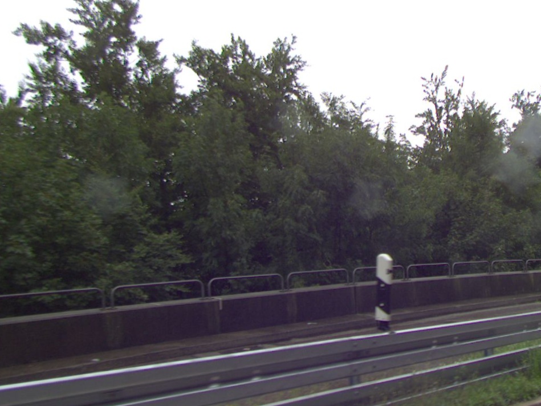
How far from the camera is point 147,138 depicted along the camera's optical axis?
23.6 m

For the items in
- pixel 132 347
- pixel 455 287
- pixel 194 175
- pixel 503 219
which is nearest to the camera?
pixel 132 347

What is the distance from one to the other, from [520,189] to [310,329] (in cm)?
1742

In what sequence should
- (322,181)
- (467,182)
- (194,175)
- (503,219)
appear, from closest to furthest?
(322,181) < (194,175) < (503,219) < (467,182)

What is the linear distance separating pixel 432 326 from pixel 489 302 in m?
4.22

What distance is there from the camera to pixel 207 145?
20.0 metres

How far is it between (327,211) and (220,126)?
503cm

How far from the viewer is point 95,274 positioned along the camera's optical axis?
588 inches

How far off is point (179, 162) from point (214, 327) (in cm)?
884

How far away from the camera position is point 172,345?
10.8m

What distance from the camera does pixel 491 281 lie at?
16967 mm

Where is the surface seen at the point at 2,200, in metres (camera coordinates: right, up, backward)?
(-6.16, 0.03, -14.07)

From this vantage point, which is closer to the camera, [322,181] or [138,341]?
[138,341]

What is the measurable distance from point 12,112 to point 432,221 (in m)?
19.0

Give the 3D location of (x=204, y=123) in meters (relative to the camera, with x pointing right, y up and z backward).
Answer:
(-2.17, 2.57, -19.86)

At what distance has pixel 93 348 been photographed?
10320mm

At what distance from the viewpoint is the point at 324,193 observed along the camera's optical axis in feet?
58.0

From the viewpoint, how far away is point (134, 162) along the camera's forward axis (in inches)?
743

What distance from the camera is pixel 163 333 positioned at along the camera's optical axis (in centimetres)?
1108

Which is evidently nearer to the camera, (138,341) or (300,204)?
(138,341)

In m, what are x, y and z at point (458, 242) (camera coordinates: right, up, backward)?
(7.61, -1.51, -22.18)

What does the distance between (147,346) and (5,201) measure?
612 centimetres

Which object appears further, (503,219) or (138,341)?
(503,219)
